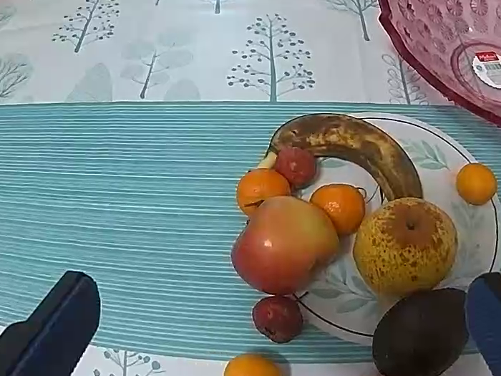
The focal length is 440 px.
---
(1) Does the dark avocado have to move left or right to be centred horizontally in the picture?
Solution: Left.
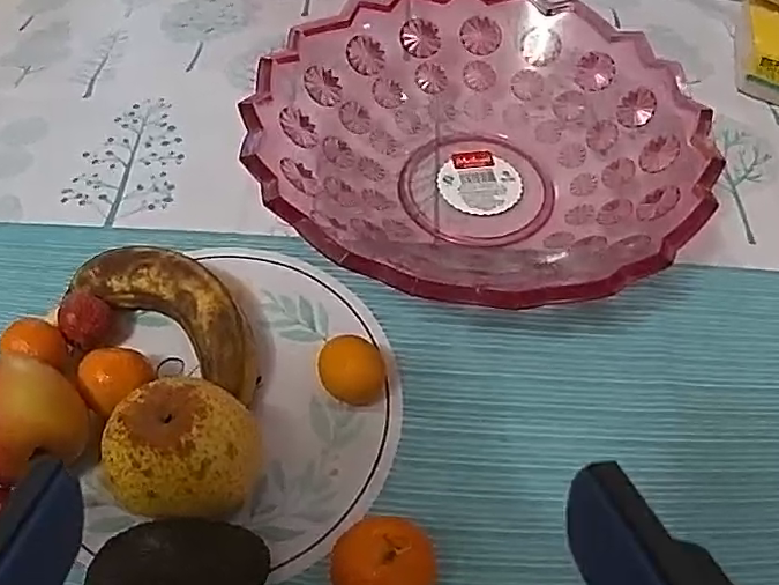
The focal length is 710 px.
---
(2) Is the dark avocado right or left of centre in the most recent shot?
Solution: Left.
